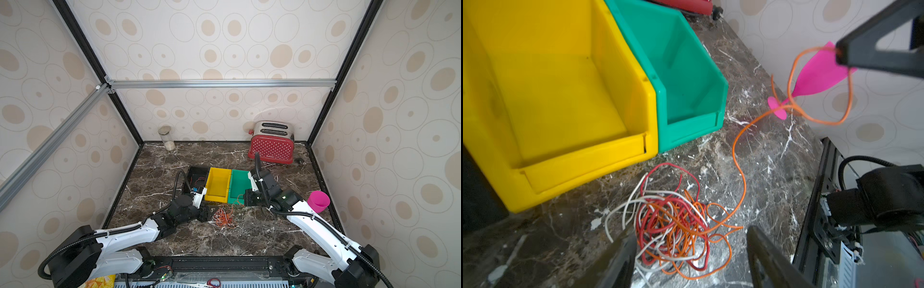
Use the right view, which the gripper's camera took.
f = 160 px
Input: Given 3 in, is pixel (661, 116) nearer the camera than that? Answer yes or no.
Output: no
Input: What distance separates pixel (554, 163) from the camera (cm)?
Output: 12.0 cm
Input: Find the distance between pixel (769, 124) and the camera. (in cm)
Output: 40.2 cm
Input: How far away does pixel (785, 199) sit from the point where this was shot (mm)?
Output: 309 mm
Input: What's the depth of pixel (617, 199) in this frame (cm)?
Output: 17.2 cm
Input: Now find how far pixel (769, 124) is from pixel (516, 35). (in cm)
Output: 44.6 cm
